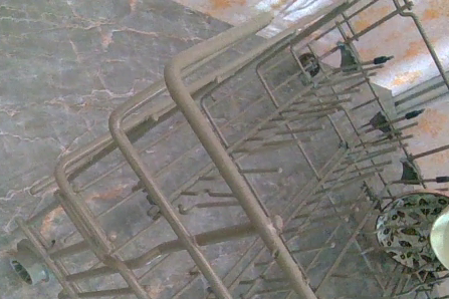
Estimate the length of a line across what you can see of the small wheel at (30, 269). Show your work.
True span: about 3.0 cm
Edges: (17, 249), (39, 282)
Span in the image = sqrt((39 - 17)^2 + (282 - 249)^2) = 40 px
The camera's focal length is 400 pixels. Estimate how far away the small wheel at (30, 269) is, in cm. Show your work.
Distance = focal length * true span / span in the image = 400 * 3.0 / 40 = 30.0 cm
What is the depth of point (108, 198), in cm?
36.1
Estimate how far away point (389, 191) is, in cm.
61.4
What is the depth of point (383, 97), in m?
0.73
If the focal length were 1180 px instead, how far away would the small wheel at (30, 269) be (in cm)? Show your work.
Distance = focal length * true span / span in the image = 1180 * 3.0 / 40 = 88.5 cm
